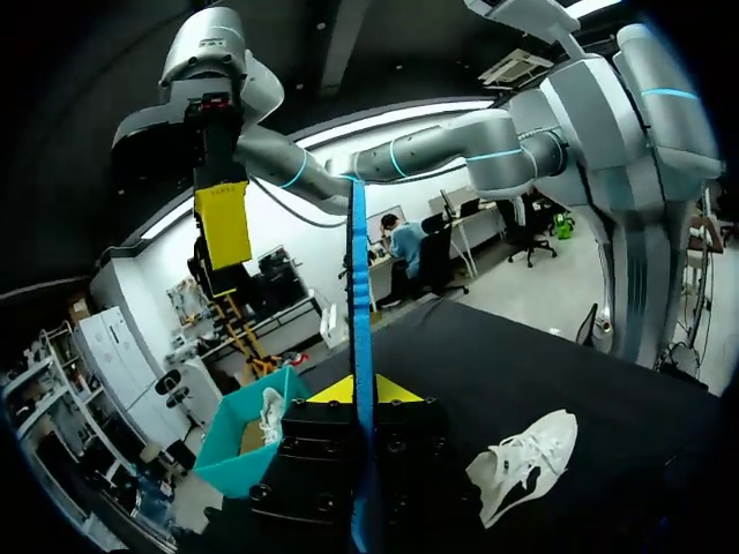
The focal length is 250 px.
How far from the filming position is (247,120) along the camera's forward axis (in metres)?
0.269

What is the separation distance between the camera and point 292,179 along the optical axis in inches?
17.32

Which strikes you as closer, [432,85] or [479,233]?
[432,85]

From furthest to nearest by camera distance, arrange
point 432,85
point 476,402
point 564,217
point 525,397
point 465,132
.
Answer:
point 432,85
point 564,217
point 476,402
point 525,397
point 465,132

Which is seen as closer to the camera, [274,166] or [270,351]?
[274,166]

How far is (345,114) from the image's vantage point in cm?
268.8

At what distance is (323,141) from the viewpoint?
2.917 m

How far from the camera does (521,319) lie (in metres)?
1.728

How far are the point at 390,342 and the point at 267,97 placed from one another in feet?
2.745

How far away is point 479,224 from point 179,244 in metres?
4.788

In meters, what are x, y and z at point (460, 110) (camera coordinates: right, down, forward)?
(1.611, -3.010, 3.237)

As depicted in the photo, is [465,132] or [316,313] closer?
[465,132]

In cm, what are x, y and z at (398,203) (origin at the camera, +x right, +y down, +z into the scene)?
(44.8, -113.5, 334.3)

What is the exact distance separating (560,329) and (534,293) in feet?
2.157

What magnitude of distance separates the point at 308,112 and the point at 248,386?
3192 millimetres

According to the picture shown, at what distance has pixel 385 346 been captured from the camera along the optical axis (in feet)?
2.891

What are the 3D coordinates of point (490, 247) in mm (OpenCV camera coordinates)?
(2097, -608, 3776)

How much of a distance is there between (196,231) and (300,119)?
2084 mm

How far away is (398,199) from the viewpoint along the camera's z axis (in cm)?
333.4

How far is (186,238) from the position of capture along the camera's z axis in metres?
2.742

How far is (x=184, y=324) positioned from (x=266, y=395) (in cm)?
321.5

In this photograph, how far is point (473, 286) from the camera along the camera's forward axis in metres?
2.738

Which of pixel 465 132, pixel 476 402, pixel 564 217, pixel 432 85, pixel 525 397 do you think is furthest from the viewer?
pixel 432 85
